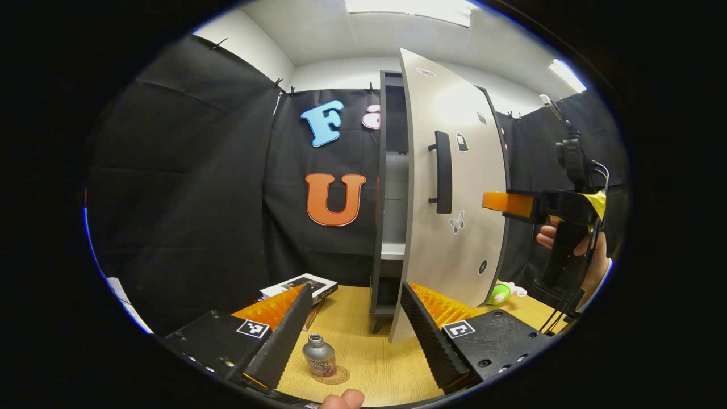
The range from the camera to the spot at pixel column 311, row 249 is 881 mm.
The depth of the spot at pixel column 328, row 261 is 872 mm.
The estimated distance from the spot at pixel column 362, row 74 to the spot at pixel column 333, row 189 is 1120 mm.
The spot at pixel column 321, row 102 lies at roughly 1015 mm from the camera.
